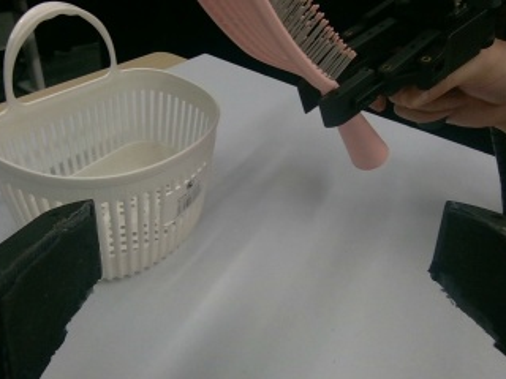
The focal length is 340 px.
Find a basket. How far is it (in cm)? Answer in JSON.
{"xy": [108, 142], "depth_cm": 30.1}
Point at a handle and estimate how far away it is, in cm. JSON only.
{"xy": [364, 144], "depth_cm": 26.2}
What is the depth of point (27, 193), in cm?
19.0
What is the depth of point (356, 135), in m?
0.258
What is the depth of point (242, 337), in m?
0.234
